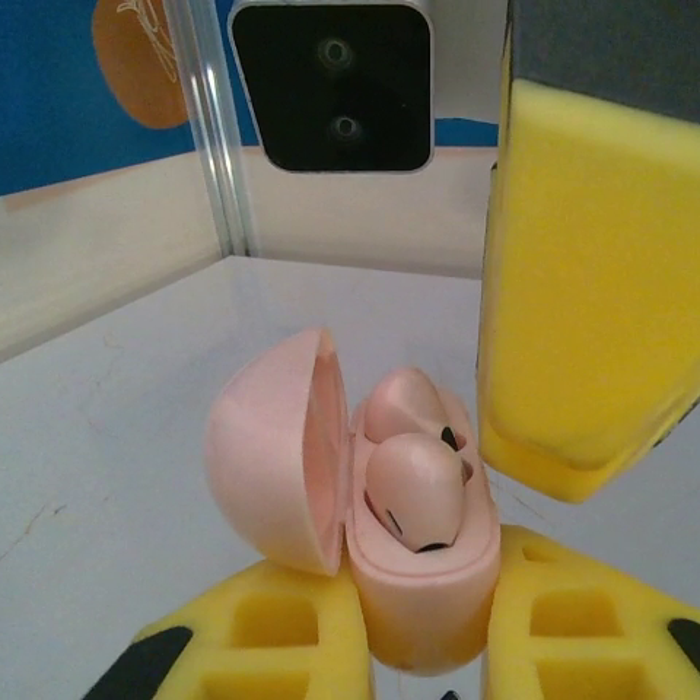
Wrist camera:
required jaw opening for the earbud at (414,474):
1.3 centimetres
the earbud at (414,474) camera depth:
7.1 centimetres
the pale pink oval charging case z distance from camera:
6.6 centimetres
